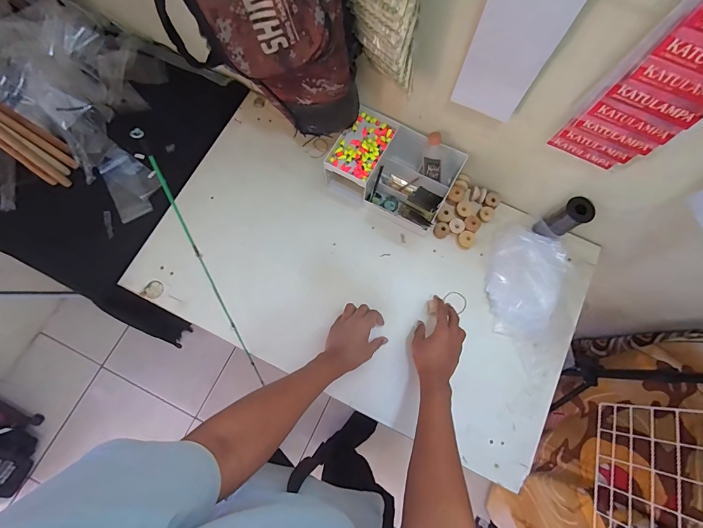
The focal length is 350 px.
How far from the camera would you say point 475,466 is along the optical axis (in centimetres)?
61.0

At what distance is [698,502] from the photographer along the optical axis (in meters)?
0.653

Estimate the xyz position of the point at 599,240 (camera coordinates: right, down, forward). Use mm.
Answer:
(482, -45, 690)

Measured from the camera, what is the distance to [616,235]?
2.178 ft

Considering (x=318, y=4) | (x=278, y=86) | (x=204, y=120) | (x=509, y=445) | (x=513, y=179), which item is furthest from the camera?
(x=204, y=120)

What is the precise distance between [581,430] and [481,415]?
61.2 cm

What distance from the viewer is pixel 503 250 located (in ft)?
2.266

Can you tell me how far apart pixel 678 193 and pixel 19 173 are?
1139 millimetres

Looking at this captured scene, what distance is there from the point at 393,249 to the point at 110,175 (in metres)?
0.586

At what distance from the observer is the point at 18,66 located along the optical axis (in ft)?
2.320

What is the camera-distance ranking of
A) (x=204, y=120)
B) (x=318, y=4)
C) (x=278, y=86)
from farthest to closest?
1. (x=204, y=120)
2. (x=278, y=86)
3. (x=318, y=4)

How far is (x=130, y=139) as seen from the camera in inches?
28.87

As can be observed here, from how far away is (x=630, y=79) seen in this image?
15.33 inches

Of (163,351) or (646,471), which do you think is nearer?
(646,471)

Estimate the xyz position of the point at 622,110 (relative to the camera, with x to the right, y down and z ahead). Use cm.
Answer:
(32.7, -18.6, 43.0)

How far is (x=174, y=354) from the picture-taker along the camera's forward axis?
129.8 centimetres

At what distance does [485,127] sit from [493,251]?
235mm

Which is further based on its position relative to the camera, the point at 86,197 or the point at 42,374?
the point at 42,374

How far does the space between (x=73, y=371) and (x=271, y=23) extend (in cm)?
155.9

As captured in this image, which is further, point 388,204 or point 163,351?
point 163,351

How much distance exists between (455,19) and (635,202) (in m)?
0.412

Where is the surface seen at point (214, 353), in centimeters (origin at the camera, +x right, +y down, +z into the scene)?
(-49.6, 32.3, 128.7)

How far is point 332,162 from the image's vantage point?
662 millimetres
